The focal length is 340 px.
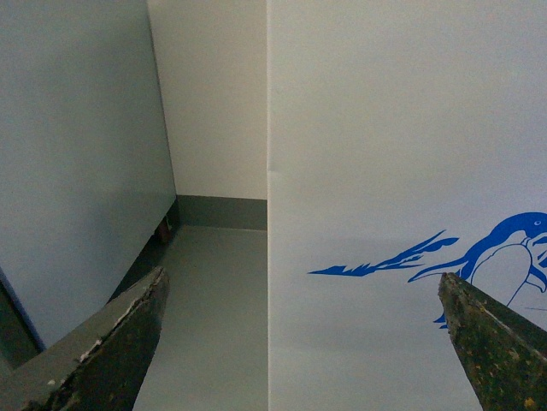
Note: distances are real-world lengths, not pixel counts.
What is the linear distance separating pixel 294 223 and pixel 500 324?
7.78 inches

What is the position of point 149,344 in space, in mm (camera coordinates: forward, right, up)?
(88, -32, -35)

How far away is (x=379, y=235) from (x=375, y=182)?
0.154 ft

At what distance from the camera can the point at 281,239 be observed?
0.925 ft

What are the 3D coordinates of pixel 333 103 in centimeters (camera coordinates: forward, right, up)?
(22.1, 3.9, 6.9)

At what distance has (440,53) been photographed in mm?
203

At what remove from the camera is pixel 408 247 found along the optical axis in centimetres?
27.3

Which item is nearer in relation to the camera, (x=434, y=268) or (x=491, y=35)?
(x=491, y=35)

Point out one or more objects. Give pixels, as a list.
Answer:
- white wall [214, 94]
- grey panel [77, 154]

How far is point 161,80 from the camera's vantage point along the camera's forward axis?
811 mm

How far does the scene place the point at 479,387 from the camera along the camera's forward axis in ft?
0.274

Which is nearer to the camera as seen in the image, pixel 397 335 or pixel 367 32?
pixel 367 32

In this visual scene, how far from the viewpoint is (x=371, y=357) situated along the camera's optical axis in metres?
0.343

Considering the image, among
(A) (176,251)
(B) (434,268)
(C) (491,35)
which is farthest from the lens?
(A) (176,251)

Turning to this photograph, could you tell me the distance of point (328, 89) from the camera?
0.217 m

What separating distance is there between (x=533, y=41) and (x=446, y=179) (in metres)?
0.093

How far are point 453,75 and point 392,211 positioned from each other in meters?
0.098

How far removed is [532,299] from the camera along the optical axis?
0.293m
